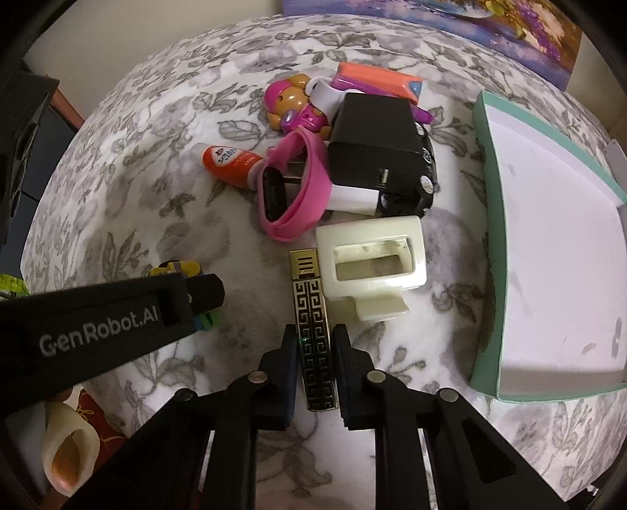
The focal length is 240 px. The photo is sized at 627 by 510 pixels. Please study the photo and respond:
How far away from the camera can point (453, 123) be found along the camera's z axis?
0.151 metres

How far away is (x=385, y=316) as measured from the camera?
96mm

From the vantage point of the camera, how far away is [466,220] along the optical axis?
0.130m

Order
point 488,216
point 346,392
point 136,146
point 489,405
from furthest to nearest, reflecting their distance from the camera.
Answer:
point 136,146 > point 488,216 > point 489,405 > point 346,392

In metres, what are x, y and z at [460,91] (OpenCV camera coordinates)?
(0.150, -0.181, 0.158)

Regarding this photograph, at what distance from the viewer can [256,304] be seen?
0.442 ft

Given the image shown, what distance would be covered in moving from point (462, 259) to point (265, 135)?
0.168 m

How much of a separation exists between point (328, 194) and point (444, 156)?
103mm

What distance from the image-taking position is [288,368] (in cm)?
8.4

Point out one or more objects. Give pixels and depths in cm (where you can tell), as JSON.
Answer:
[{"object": "cream plastic holder", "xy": [372, 259]}, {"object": "black charger block", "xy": [376, 153], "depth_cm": 9.1}, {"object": "gold-and-black patterned lighter", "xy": [312, 310], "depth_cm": 11.2}, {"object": "pink watch band", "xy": [294, 196]}, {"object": "teal tray", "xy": [497, 237], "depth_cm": 10.5}, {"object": "orange case", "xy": [376, 79], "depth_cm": 13.4}]

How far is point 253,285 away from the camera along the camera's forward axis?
5.43 inches

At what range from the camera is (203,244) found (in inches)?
5.90

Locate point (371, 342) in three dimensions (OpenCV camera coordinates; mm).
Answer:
(31, 38, 121)

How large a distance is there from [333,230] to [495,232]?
0.097 m

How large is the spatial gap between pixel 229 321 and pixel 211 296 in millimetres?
24

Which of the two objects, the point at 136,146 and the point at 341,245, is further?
the point at 136,146

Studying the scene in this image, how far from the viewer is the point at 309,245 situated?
0.458ft
